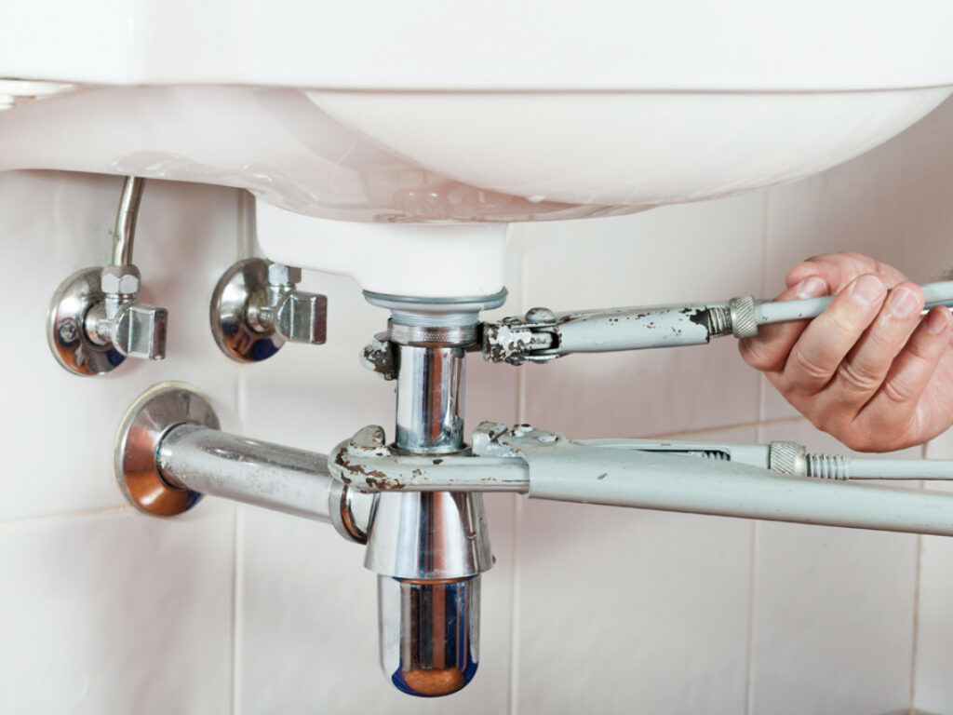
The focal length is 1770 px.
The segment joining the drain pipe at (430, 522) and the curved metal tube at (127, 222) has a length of 24 centimetres.
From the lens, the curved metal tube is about 96 centimetres away.
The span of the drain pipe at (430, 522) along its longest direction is 19 centimetres.
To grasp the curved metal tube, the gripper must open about 1 centimetre.
